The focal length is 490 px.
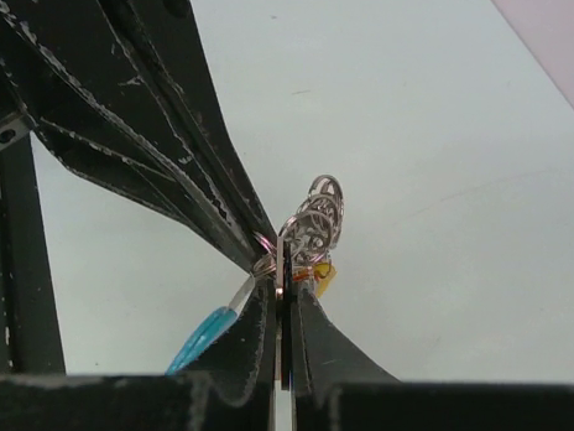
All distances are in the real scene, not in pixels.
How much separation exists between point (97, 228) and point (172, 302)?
4.19 inches

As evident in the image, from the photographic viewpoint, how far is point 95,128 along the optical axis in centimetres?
15.0

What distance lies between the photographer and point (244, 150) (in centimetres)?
54.5

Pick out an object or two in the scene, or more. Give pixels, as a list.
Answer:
- small orange tag (321, 273)

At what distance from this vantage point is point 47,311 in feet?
1.366

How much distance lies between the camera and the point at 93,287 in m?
0.434

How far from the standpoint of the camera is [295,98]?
1.972 feet

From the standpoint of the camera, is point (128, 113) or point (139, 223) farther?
point (139, 223)

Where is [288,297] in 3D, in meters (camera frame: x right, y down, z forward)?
(0.001, 0.022, 0.126)

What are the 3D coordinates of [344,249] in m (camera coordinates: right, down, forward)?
(0.060, 0.035, 0.502)

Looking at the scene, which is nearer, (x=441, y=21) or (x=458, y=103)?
(x=458, y=103)

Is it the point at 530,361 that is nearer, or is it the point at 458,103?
the point at 530,361

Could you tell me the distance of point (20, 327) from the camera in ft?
1.330

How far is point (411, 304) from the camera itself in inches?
19.02

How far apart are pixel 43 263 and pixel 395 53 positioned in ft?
1.702

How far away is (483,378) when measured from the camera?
45.5 cm

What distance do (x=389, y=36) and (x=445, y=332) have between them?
0.435m

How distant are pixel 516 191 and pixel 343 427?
0.623 metres
